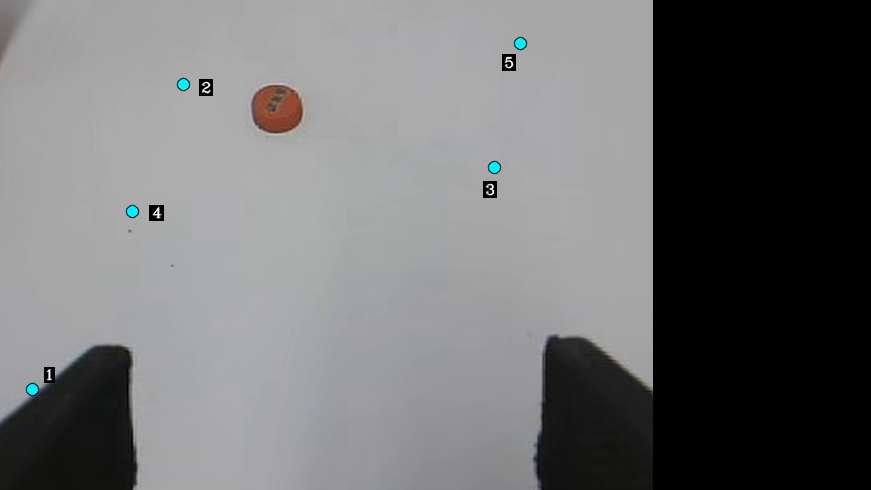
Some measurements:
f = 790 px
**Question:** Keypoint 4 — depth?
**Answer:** 42.1 centimetres

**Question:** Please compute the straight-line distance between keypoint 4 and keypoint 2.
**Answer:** 10.1 centimetres

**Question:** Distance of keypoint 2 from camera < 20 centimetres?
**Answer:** No

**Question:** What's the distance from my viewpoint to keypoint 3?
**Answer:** 44.1 centimetres

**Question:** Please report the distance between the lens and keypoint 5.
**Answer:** 50.6 centimetres

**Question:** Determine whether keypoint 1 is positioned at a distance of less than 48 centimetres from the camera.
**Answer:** Yes

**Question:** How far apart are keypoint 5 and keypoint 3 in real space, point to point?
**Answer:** 11.2 centimetres

